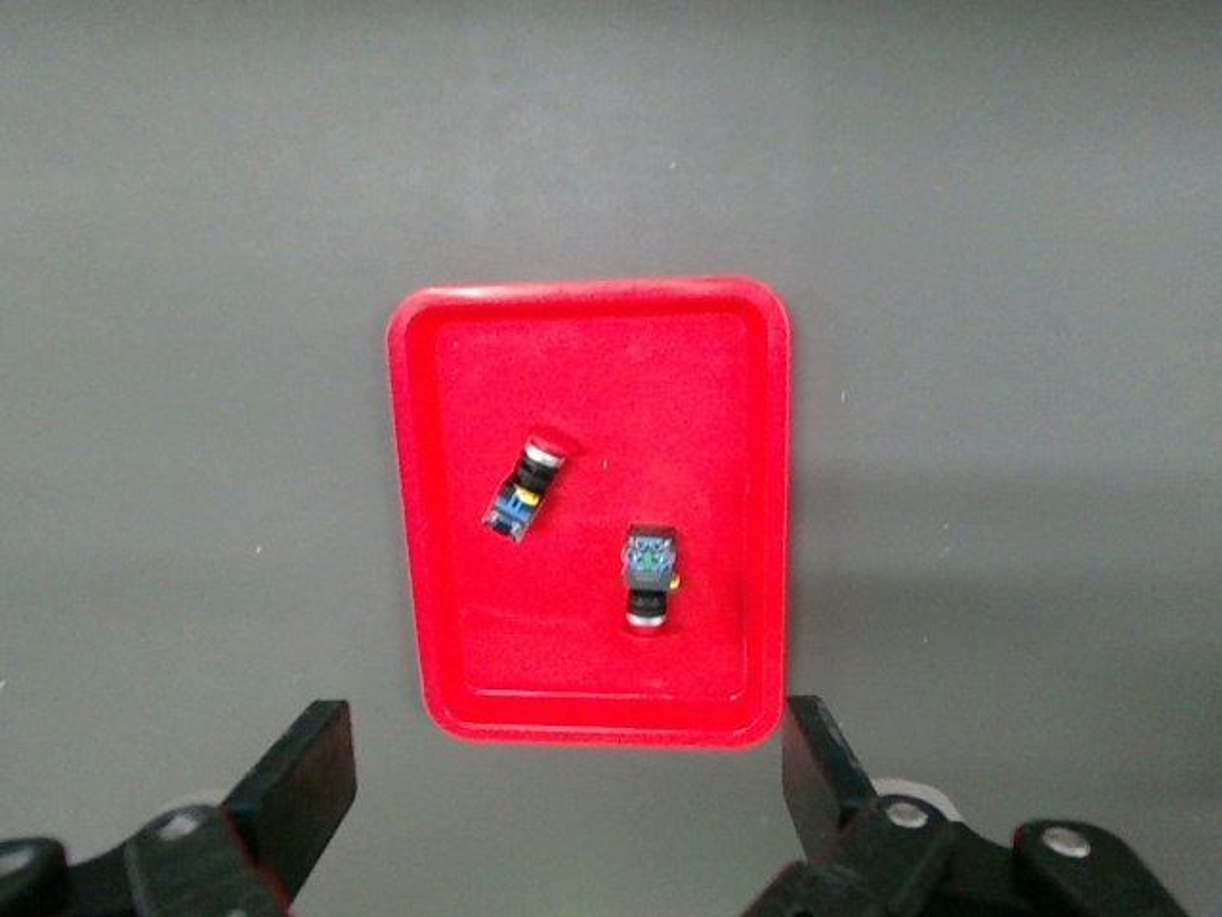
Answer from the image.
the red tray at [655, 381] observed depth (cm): 51
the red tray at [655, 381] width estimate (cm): 27
